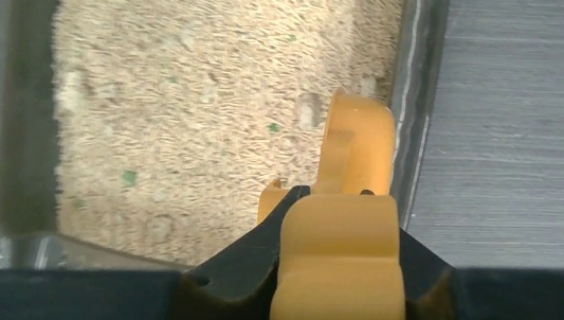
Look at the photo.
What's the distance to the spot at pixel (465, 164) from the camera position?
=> 0.333 m.
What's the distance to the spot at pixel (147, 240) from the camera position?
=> 0.343 m.
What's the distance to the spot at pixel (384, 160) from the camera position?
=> 0.195 m.
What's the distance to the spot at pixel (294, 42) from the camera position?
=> 0.314 m.
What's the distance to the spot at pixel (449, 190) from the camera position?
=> 0.336 m.
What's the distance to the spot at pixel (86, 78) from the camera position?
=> 0.329 m.
